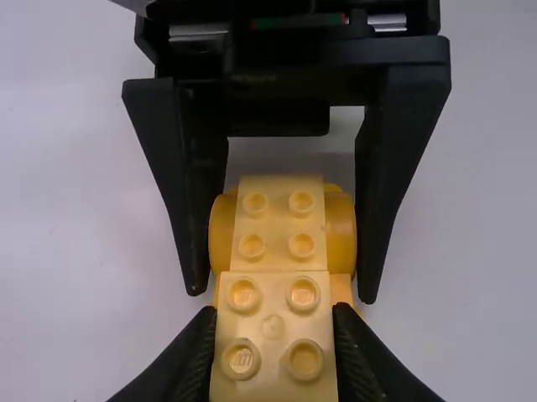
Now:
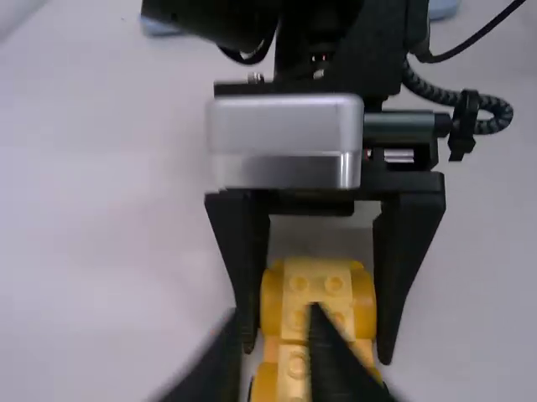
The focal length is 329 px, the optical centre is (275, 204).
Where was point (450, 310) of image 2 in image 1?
[449, 239]
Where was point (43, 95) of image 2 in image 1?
out of view
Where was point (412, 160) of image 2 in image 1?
[404, 28]
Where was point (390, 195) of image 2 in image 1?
[375, 74]
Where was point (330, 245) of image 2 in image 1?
[305, 172]
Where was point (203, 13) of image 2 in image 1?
moved
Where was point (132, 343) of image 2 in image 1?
[62, 293]
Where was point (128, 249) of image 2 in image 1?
[61, 185]
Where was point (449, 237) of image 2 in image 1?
[446, 158]
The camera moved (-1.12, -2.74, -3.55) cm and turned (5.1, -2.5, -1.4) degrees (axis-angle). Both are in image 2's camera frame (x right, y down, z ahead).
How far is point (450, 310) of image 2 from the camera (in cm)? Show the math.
Match in image 1: (449, 239)
Lens distortion: small
With the camera's turn undone = (449, 239) rotated by (-5.1, 2.5, 1.4) degrees = (469, 275)
Disparity in y = 275 - 310 = -35 px
Pixels from centre = 275 - 204 = 71 px
Depth = (focal length · move down - pixels from centre · move ahead) / disparity = (329 · (-2.74) - 71 · (-3.55)) / (-35) = (-901.46 - (-252.05)) / (-35) = -649.41 / (-35) = 18.6 cm
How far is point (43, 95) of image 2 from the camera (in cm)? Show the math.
Match in image 1: out of view, so can't triangulate
Estimated depth ≈ 34.8 cm
